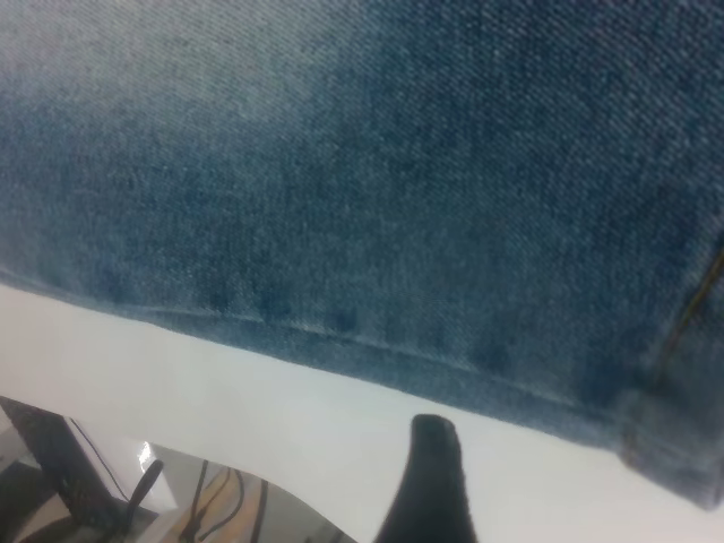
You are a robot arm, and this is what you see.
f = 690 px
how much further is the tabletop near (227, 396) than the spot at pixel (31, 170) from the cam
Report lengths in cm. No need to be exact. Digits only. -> 3
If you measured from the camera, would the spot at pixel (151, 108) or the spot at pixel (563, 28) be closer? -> spot at pixel (563, 28)
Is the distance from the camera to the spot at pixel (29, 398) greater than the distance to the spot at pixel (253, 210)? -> yes
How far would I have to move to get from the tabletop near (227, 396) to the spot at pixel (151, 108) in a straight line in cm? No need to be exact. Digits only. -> 9
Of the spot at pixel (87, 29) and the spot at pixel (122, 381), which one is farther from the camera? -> spot at pixel (122, 381)
